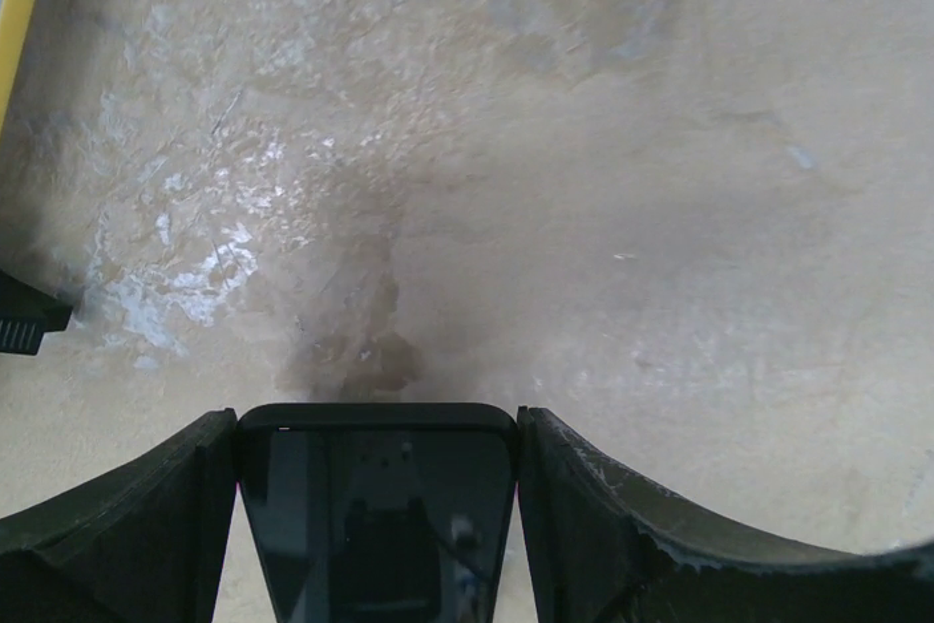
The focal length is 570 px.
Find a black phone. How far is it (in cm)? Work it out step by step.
Pixel: (373, 532)
Opposite edges: (249, 520), (508, 520)
Size in the image = 508 - 249 = 259 px
Actual size ≈ 6.7 cm
Depth = focal length · actual size / size in the image = 570 · 6.7 / 259 = 14.7 cm
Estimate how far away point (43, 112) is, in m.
0.163
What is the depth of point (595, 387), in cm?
18.0
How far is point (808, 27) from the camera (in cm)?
14.5
